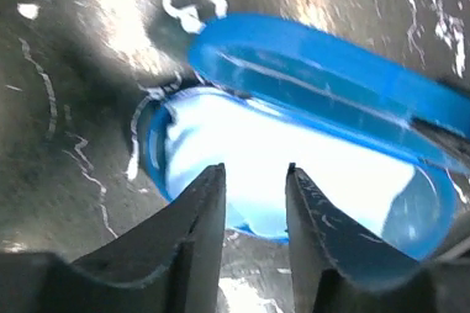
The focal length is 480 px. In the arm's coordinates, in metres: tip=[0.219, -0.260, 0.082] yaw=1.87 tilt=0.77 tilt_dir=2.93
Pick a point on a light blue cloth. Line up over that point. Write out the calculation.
Light blue cloth: at (243, 134)
Spot straight below the gripper: (192, 130)
Offset right in the picture ≈ 0.024 m
Offset up in the picture ≈ -0.005 m
Picture right, in the arm's axes = (cos(yaw), sin(yaw)) = (cos(1.87), sin(1.87)) = (-0.295, 0.956)
Picture up, in the arm's axes = (-sin(yaw), cos(yaw)) = (-0.956, -0.295)
Move = offset right × picture right + offset up × picture up = 0.024 × (-0.295, 0.956) + (-0.005) × (-0.956, -0.295) = (-0.002, 0.024) m
New position = tip + move = (0.219, -0.260) + (-0.002, 0.024) = (0.217, -0.236) m
Length of the move = √((-0.002)² + 0.024²) = 0.024 m
Lined up already (within 0.02 m)? 0.024 ≥ 0.02, so no
